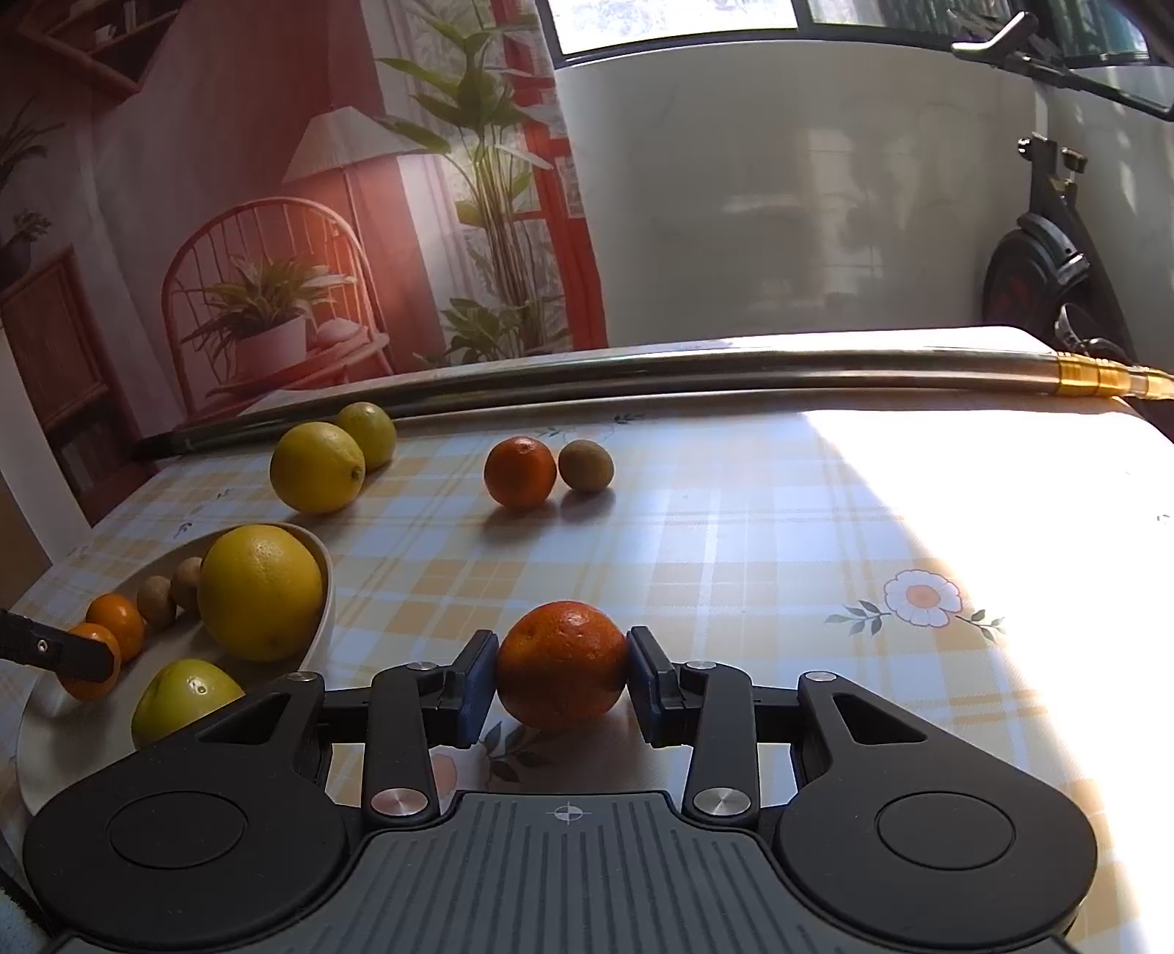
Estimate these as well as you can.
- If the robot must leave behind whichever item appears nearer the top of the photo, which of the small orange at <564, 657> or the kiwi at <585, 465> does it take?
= the small orange
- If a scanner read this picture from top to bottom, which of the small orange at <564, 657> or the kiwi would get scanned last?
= the small orange
